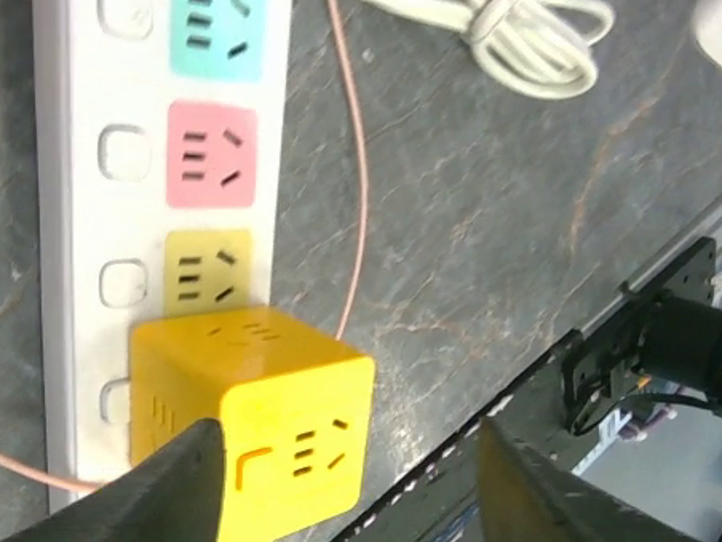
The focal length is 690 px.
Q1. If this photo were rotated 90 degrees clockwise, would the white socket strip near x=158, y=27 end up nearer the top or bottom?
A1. top

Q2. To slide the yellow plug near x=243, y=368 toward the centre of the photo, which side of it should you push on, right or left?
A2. left

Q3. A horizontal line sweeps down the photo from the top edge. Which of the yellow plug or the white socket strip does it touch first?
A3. the white socket strip

